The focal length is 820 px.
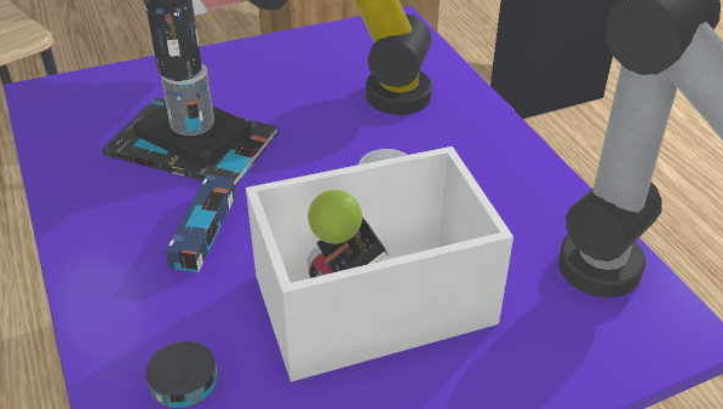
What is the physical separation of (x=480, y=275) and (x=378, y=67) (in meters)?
0.553

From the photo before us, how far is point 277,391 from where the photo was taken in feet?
3.494

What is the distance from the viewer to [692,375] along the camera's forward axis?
1.077 metres

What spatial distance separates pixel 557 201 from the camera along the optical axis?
4.413ft

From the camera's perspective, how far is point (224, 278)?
121.4cm

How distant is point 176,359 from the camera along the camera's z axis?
3.479 ft

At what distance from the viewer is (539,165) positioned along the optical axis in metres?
1.418

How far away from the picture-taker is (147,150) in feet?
4.663

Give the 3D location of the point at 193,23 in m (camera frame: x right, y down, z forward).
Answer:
(-0.261, -0.281, 1.292)

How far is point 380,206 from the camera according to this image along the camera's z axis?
1191 mm

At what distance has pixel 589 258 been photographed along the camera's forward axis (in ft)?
3.876

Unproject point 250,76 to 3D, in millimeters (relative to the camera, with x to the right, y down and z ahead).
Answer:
(-217, -251, 1623)

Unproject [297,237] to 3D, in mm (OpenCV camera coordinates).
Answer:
(-91, 47, 1178)
